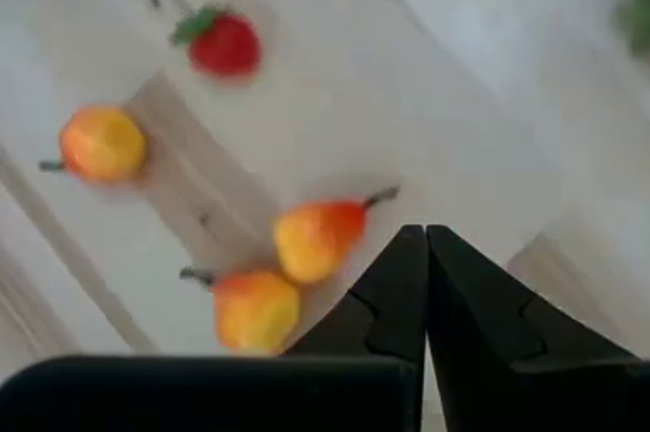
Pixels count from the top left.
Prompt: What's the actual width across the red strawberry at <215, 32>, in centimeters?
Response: approx. 3.0 centimeters

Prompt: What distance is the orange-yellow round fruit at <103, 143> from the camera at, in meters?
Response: approx. 0.201 meters

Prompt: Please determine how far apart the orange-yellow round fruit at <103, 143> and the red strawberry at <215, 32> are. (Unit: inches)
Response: approx. 2.3 inches

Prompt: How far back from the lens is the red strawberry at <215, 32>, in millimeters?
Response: approx. 210 millimeters

